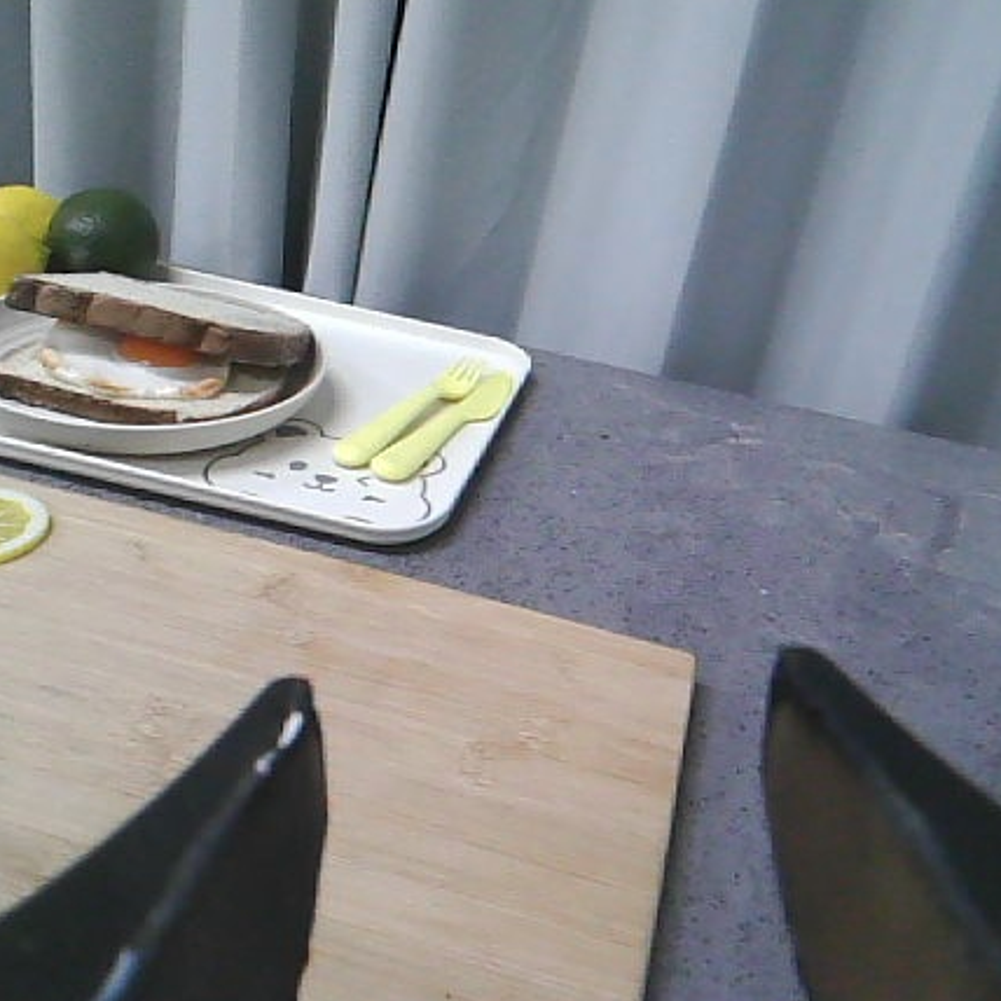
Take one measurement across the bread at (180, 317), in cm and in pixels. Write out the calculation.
True size ≈ 15.5 cm
Endpoints: (18, 278), (311, 350)
Apparent size = √((311 − 18)² + (350 − 278)²) = 302 px
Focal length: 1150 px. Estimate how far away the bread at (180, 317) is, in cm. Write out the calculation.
Distance = focal length × true size / apparent size = 1150 × 15.5 / 302 = 59.0 cm
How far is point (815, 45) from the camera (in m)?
0.721
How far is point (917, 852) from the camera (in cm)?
7.7
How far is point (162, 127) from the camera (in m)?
0.844
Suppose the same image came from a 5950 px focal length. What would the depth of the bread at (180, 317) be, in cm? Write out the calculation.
Distance = focal length × true size / apparent size = 5950 × 15.5 / 302 = 305.4 cm
